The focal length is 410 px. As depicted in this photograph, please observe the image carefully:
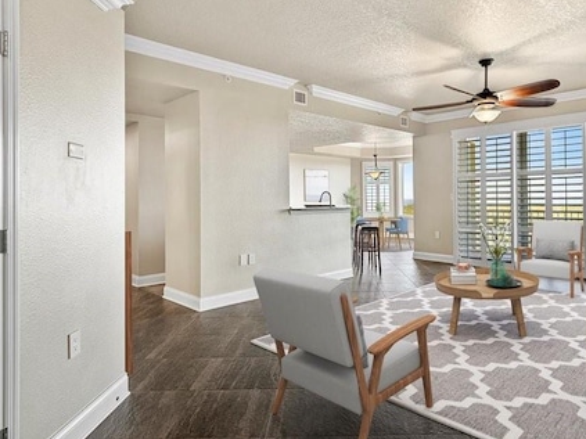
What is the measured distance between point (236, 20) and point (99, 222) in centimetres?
206

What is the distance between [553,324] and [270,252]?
123 inches

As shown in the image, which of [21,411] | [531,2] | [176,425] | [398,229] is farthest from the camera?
[398,229]

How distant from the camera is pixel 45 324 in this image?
2.03 meters

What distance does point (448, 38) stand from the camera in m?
3.63

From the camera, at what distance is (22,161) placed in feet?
6.15

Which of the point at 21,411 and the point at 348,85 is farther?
the point at 348,85

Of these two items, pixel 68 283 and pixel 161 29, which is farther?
pixel 161 29

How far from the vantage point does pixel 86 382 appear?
233 centimetres

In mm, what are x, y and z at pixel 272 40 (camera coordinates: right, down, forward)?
(-189, -1724, 3844)

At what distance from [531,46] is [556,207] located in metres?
2.91

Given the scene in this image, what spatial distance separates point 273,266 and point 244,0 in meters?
3.06

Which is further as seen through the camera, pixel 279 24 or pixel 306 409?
pixel 279 24

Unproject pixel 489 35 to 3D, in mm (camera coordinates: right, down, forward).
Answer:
(1830, -1711, 3528)

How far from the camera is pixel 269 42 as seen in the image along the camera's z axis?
3880 mm

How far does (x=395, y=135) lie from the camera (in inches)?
297

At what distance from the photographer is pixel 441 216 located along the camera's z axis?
7.18 m

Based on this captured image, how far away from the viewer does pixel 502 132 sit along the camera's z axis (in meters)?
6.24

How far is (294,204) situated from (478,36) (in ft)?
26.7

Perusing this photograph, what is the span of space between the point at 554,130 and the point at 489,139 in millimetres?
987

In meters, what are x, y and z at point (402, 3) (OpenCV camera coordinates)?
(0.86, -1.68, 3.00)

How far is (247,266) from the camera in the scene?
16.1 ft

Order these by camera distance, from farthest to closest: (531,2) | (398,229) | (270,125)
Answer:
(398,229) > (270,125) > (531,2)
